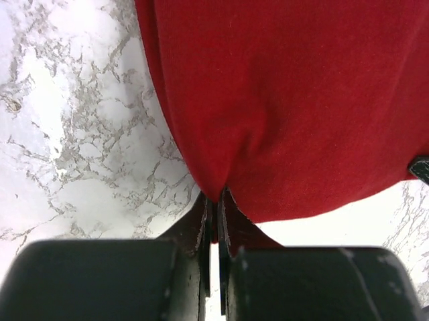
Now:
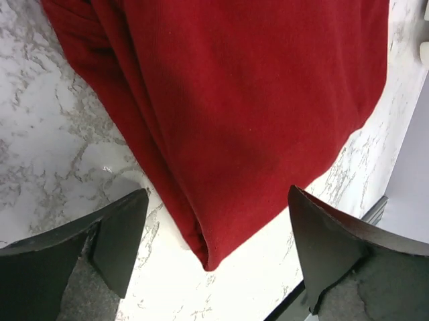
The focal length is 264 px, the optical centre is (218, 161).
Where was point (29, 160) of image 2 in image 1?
[67, 37]
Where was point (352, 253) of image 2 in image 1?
on the gripper
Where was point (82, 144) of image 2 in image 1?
[124, 34]
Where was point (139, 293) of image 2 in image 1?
hidden
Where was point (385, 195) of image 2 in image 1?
out of view
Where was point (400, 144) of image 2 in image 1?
out of view
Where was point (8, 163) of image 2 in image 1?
[46, 34]
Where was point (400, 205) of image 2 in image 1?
out of view
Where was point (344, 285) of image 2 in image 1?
on the gripper
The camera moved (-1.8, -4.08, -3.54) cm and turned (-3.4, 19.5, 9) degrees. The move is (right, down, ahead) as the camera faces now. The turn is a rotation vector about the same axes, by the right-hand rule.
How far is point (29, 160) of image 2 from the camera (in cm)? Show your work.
Same point in image 1: (67, 37)
Lens distortion: small
Corrected for the turn = (67, 37) rotated by (3.4, -19.5, -9) degrees = (-128, 13)
Disparity in x = -128 - 29 = -157 px
Pixels from centre = -128 - 218 = -346 px
Depth = (focal length * move right - pixels from centre * move ahead) / disparity = (264 * (-1.8) - (-346) * (-3.54)) / (-157) = (-475.2 - 1224.84) / (-157) = -1700.04 / (-157) = 10.8 cm
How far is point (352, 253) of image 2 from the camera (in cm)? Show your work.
Same point in image 1: it moves with the camera, so can't triangulate
Estimated depth ~ 7.8 cm
